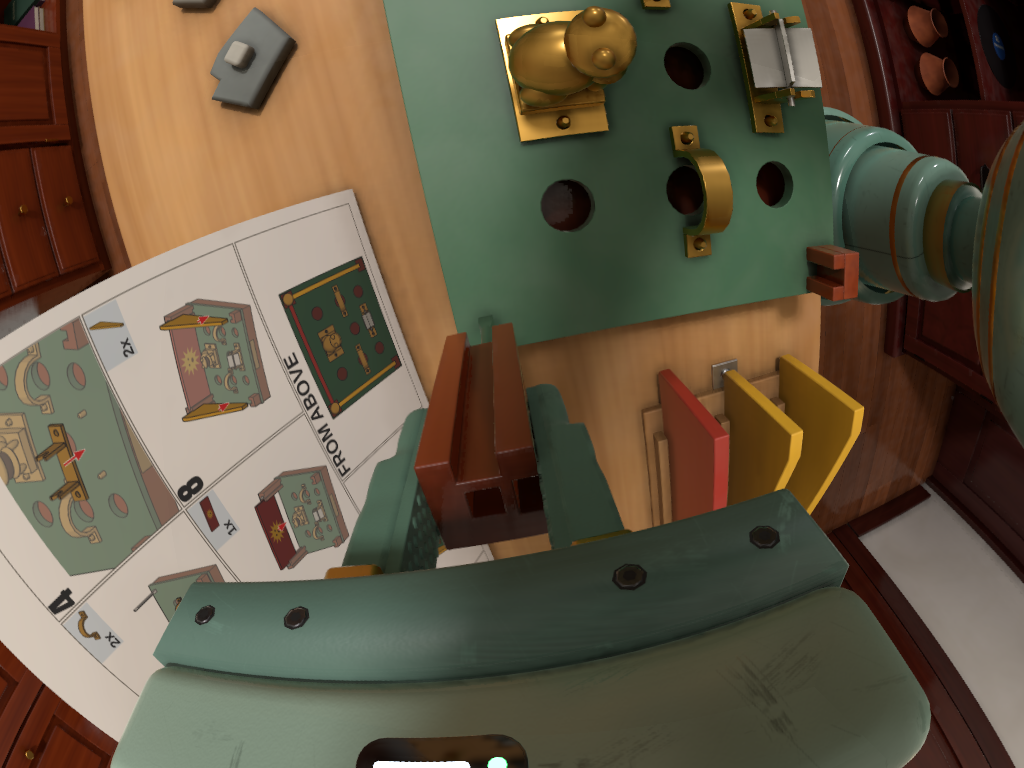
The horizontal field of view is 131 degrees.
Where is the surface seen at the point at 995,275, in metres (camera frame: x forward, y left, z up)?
(0.184, -0.359, 0.081)

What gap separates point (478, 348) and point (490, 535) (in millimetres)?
96

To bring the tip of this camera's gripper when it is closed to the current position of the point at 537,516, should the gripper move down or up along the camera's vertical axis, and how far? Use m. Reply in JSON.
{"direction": "down", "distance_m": 0.022}

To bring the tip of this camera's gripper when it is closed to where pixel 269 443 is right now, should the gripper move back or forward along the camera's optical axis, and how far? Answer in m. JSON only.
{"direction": "forward", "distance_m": 0.059}

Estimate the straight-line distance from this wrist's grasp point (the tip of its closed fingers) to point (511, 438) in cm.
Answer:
4.3

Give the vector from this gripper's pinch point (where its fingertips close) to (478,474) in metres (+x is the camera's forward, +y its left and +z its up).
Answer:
(-0.041, 0.000, -0.010)

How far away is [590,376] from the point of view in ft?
1.075

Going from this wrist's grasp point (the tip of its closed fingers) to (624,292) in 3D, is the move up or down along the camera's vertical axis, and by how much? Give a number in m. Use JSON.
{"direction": "up", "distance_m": 0.066}

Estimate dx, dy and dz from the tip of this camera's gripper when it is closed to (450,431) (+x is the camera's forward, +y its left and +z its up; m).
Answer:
(-0.033, 0.008, 0.000)

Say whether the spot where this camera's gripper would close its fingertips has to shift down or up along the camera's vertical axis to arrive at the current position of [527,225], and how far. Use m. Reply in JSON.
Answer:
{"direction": "up", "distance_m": 0.099}

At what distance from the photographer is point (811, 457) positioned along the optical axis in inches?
11.66

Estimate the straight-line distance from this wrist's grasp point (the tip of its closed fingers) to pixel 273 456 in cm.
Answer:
13.5

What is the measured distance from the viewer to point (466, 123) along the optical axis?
0.207 metres

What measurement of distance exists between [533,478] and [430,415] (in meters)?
0.035

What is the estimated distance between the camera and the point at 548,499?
0.094m

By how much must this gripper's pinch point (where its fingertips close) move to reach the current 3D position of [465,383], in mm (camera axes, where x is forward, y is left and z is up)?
(9, 8, 13)

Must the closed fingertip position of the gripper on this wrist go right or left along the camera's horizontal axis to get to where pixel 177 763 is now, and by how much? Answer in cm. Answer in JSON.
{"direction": "left", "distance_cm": 3.5}

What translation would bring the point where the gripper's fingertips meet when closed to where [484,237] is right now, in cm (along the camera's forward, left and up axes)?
(8.2, 0.6, 9.3)

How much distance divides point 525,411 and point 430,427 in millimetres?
27

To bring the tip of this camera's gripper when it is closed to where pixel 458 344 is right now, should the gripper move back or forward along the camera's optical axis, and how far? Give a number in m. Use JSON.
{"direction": "forward", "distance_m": 0.031}
